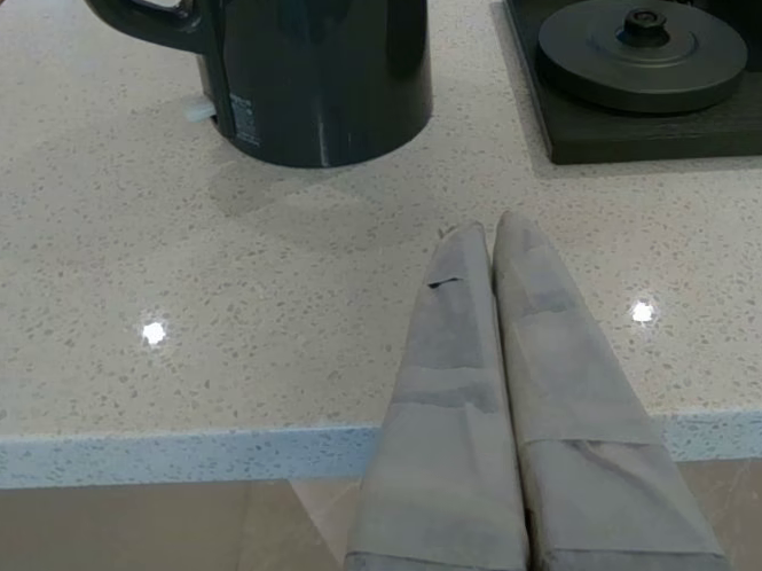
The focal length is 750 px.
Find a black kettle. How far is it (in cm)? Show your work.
Position in the image: (296, 16)
Edges: (99, 16), (426, 16)
Span in the image = 426 - 99 = 327 px
True span: about 17.7 cm
Depth = focal length * true span / span in the image = 750 * 17.7 / 327 = 40.6 cm
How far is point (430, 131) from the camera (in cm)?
47.9
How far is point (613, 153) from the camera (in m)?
0.443
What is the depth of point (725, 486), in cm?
123.8
